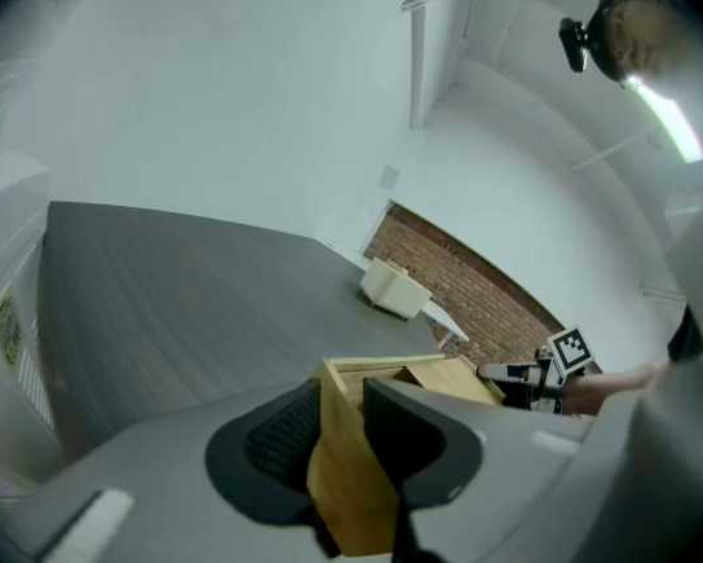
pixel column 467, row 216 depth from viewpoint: 172.6 centimetres
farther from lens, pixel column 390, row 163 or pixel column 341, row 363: Pixel column 390, row 163
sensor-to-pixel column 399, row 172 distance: 165.3 centimetres
